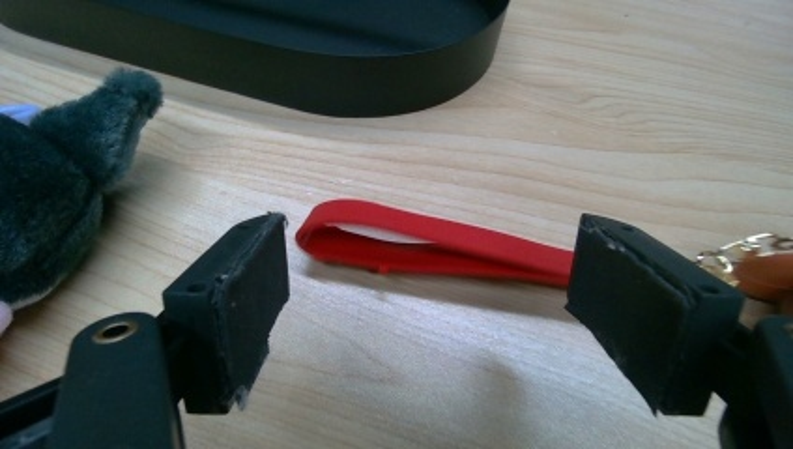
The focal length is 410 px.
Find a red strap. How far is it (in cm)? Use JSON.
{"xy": [466, 249], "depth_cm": 12.7}
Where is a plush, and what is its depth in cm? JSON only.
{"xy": [68, 154], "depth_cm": 11.9}
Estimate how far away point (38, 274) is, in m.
0.11
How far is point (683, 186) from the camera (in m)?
0.17
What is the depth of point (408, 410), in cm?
11.1
